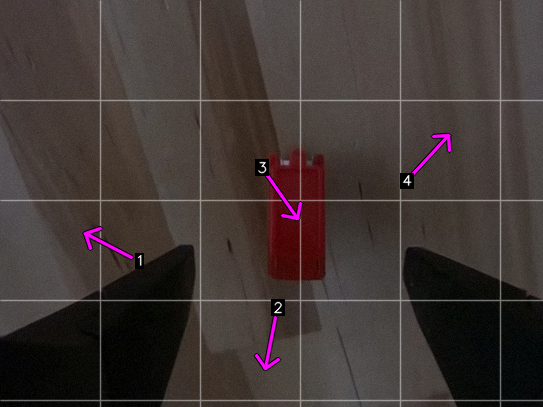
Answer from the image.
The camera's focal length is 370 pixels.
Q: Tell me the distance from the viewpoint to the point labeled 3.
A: approximately 108 millimetres
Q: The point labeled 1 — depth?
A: approximately 130 millimetres
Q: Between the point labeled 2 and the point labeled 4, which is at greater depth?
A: the point labeled 2
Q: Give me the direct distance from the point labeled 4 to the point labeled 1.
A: approximately 130 millimetres
